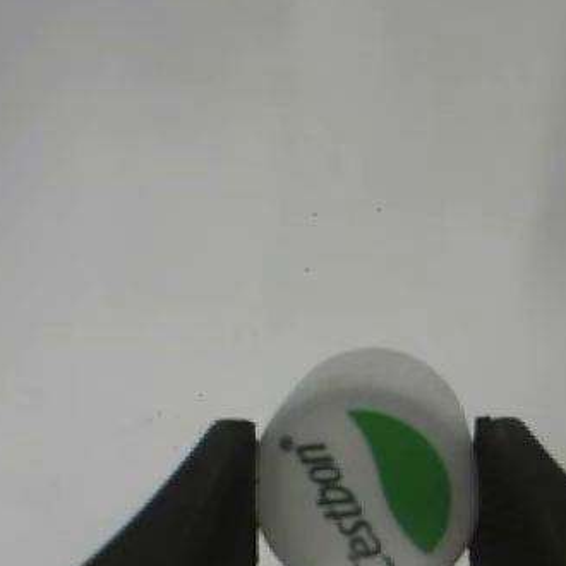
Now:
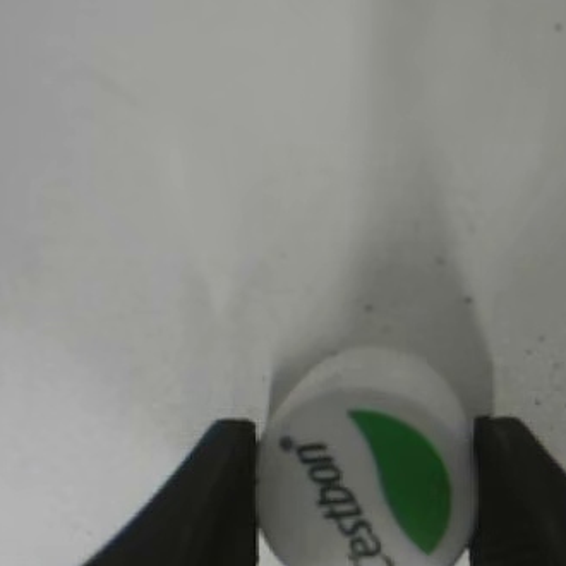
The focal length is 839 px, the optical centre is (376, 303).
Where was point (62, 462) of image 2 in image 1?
[101, 315]
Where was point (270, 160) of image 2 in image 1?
[254, 102]
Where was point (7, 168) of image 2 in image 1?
[75, 104]
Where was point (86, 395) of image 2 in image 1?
[121, 266]
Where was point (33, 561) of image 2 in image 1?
[75, 391]
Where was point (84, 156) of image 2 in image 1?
[129, 97]
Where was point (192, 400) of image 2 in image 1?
[195, 270]
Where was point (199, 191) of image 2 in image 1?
[206, 122]
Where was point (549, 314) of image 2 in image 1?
[437, 210]
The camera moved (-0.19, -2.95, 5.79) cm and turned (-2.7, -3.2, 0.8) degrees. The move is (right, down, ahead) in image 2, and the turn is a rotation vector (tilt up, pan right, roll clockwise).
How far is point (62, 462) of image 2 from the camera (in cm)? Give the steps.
Match in image 1: (101, 315)
Lens distortion: small
Without the rotation = (101, 315) rotated by (2.7, 3.2, -0.8) degrees = (152, 279)
Shift in y = 279 - 462 = -183 px
Pixels from centre = 279 - 303 = -24 px
Depth = (focal length × move down - pixels from centre × move ahead) / shift = (839 × (-2.95) - (-24) × 5.79) / (-183) = (-2475.05 - (-138.96)) / (-183) = -2336.09 / (-183) = 12.8 cm
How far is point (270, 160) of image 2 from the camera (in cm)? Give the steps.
Match in image 1: (254, 102)
Lens distortion: small
Without the rotation = (254, 102) rotated by (2.7, 3.2, -0.8) degrees = (297, 63)
Shift in y = 63 - 160 = -97 px
Pixels from centre = 63 - 303 = -240 px
Depth = (focal length × move down - pixels from centre × move ahead) / shift = (839 × (-2.95) - (-240) × 5.79) / (-97) = (-2475.05 - (-1389.6)) / (-97) = -1085.45 / (-97) = 11.2 cm
